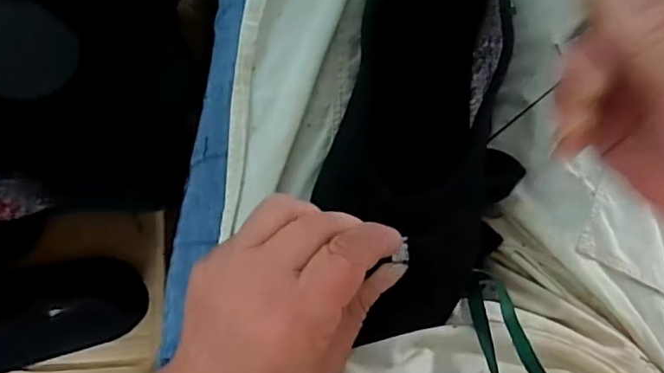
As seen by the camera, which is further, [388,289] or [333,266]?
[388,289]

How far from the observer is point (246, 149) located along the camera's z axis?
363 millimetres

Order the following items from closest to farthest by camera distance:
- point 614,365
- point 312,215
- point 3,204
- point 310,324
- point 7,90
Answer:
point 310,324 < point 312,215 < point 614,365 < point 7,90 < point 3,204

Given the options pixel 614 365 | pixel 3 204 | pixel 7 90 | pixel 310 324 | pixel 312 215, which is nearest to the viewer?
pixel 310 324

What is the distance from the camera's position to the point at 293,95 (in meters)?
0.354

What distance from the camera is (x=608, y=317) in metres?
0.357

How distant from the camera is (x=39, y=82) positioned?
0.383 metres

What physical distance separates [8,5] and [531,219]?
342mm

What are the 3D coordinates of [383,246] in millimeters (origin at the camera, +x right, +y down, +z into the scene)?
(25, 28, 278)

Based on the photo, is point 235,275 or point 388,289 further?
point 388,289

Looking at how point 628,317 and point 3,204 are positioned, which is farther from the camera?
point 3,204

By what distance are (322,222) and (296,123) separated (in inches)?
3.84

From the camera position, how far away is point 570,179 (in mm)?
355

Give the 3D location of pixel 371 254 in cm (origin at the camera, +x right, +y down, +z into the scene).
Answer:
(2.0, 3.1, 27.2)

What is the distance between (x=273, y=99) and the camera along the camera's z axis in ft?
1.169

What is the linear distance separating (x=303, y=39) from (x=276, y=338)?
177 millimetres

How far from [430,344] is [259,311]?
110mm

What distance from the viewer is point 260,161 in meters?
0.362

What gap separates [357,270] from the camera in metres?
0.265

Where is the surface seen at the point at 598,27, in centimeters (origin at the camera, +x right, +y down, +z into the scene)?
(10.7, -6.4, 21.7)

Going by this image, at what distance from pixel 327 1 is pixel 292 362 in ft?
0.662

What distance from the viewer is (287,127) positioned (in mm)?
357

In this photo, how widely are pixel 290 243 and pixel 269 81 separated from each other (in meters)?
0.123
